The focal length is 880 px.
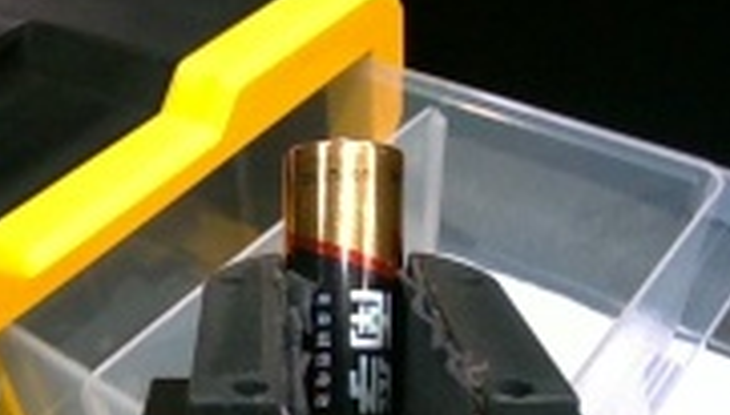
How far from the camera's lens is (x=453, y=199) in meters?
0.23

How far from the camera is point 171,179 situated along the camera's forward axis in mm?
174

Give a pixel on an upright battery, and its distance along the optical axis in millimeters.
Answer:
[344, 348], 96 millimeters

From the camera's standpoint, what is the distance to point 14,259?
0.488 ft

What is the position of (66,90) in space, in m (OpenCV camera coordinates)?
(-0.070, -0.027, 0.200)

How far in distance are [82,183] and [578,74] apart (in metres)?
1.28

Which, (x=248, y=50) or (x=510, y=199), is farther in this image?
(x=510, y=199)

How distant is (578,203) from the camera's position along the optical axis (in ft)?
0.70

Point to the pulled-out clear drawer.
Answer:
(594, 247)

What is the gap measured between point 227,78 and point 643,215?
0.10m

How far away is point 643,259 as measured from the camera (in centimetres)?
20.8

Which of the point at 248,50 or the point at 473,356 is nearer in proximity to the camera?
the point at 473,356

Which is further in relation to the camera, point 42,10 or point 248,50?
point 42,10

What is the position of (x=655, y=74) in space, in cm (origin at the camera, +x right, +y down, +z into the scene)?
(40.0, -18.2, 130.6)

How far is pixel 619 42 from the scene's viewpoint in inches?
51.56

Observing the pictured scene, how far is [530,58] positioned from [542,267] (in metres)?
1.22

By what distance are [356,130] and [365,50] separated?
2.4 centimetres

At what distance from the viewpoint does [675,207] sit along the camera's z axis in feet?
0.65

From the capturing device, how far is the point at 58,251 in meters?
0.15
